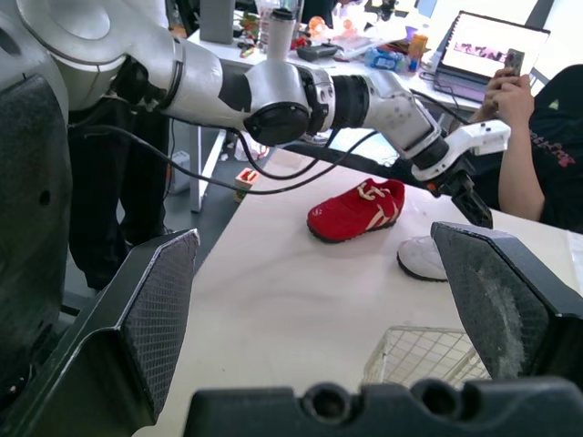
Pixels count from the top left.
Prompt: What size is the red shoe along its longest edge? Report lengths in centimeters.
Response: 15.6 centimetres

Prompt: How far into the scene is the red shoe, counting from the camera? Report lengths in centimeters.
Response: 51.6 centimetres

